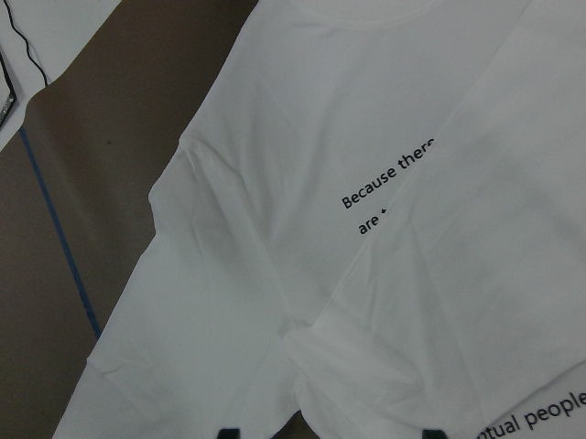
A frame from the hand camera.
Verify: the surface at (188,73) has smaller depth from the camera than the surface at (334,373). No
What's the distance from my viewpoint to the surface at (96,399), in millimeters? 455mm
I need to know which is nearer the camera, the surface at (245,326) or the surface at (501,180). The surface at (501,180)
